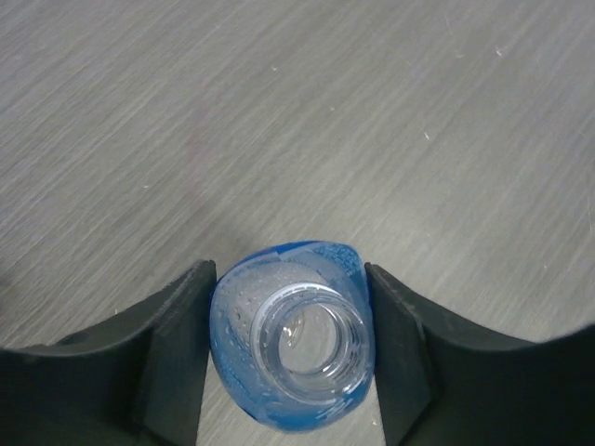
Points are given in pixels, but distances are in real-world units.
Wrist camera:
(1) The point at (469, 150) is how far from the point at (255, 197)?
Solution: 0.204 m
(2) The point at (163, 237) is how far from the point at (390, 289)?
Solution: 0.225 m
(3) The point at (276, 266) is how far from the point at (519, 320)?
Solution: 0.280 m
(4) In this image, is the point at (519, 320) over 0.1 m away from the camera?
Solution: yes
(5) Tell me the distance between the camera and the point at (390, 289).
Solution: 0.115 m
(6) please estimate depth for the point at (276, 266)
Solution: 0.128 m
(7) Report the depth value at the point at (469, 150).
Solution: 0.339 m
